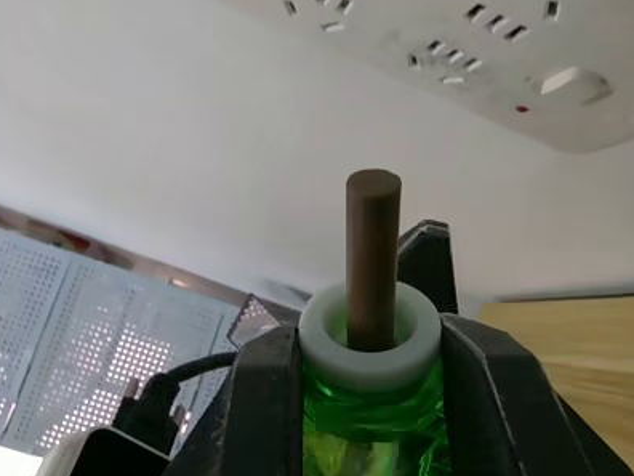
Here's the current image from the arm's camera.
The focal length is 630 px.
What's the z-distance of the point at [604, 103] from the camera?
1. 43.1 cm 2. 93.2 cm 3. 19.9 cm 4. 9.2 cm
3.
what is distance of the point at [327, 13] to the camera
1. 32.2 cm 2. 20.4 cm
2.
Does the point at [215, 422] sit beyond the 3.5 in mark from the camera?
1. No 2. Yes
1.
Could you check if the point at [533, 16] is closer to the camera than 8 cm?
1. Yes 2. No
2.
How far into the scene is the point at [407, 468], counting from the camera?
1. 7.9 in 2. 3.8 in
2.
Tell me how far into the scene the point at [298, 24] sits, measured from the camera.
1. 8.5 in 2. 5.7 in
1.
